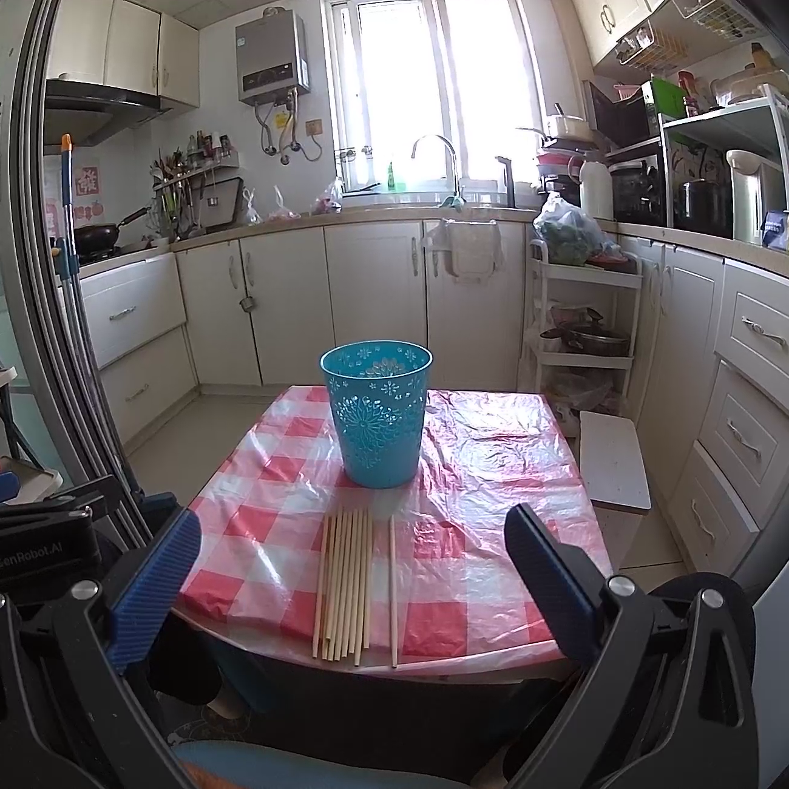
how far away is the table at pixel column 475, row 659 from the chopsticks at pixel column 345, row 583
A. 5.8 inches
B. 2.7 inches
A. 5.8 inches
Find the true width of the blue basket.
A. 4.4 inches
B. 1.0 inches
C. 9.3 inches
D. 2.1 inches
A. 4.4 inches
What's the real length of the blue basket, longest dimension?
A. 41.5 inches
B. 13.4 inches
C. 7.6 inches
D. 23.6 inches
C. 7.6 inches
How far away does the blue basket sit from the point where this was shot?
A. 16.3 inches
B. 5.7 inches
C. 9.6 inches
A. 16.3 inches
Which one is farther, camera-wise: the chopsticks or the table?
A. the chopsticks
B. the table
A. the chopsticks
